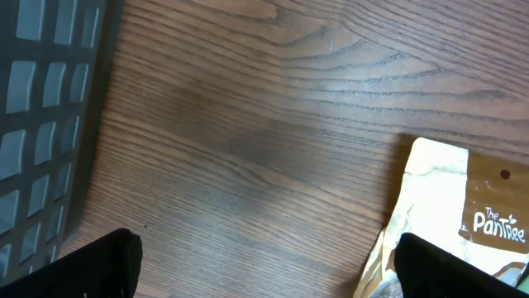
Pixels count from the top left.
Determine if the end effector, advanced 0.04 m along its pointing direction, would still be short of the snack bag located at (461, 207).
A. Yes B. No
A
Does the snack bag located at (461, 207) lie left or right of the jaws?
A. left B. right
B
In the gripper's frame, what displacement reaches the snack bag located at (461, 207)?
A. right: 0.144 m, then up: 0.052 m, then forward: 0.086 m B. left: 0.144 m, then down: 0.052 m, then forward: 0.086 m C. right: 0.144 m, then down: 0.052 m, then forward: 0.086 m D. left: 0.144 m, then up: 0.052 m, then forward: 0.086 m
C
